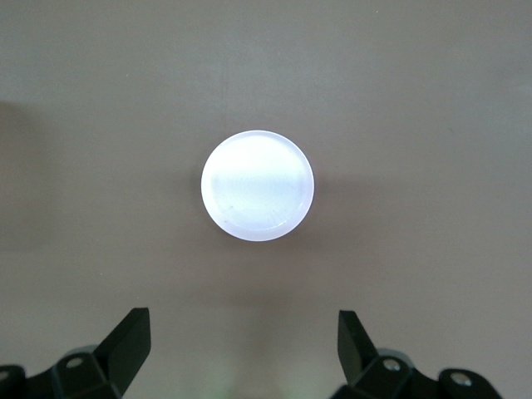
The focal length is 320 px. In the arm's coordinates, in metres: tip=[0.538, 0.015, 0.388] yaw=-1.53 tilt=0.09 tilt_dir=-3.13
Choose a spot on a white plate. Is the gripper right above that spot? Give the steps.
White plate: pixel (258, 179)
Spot straight below the gripper: (260, 189)
Gap right in the image ~ -0.002 m
Gap up in the image ~ 0.018 m
Image right, in the arm's axes = (cos(yaw), sin(yaw)) = (cos(-1.53), sin(-1.53)) = (0.041, -0.999)
Image up, in the arm's axes = (-sin(yaw), cos(yaw)) = (0.999, 0.041)
Move = gap right * image right + gap up * image up = -0.002 * (0.041, -0.999) + 0.018 * (0.999, 0.041) = (0.018, 0.003) m
New position = tip + move = (0.538, 0.015) + (0.018, 0.003) = (0.556, 0.018) m
Distance to move = sqrt(0.018**2 + 0.003**2) = 0.018 m
Lined up (within 0.02 m)? 0.018 < 0.02, so yes
